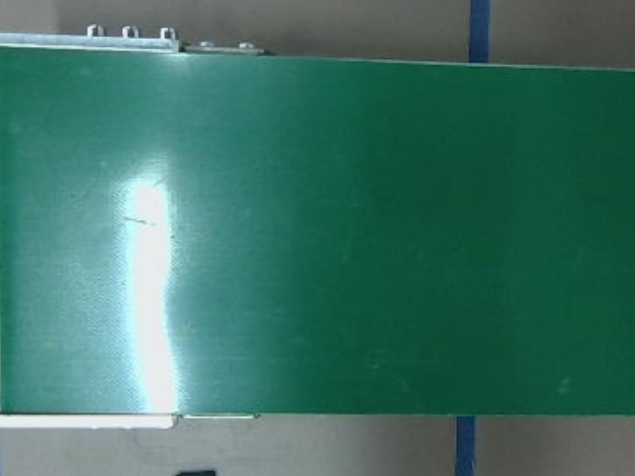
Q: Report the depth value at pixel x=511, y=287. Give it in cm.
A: 34.2 centimetres
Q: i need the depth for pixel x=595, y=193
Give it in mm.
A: 334 millimetres
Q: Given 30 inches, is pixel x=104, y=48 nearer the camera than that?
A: yes
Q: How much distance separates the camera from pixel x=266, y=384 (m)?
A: 0.351 metres
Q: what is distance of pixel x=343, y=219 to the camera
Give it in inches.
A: 13.4 inches
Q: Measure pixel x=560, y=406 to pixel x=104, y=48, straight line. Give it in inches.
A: 9.5 inches
